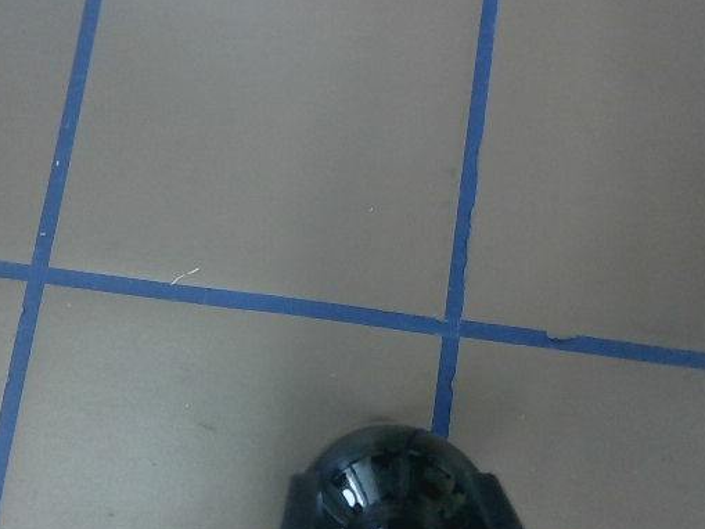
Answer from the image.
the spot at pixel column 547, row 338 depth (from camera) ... 37 cm
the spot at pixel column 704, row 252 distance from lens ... 38 cm
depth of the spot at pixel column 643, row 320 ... 37 cm
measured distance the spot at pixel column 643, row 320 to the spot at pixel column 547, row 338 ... 6 cm
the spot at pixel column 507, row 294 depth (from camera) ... 37 cm
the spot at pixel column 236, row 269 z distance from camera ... 37 cm
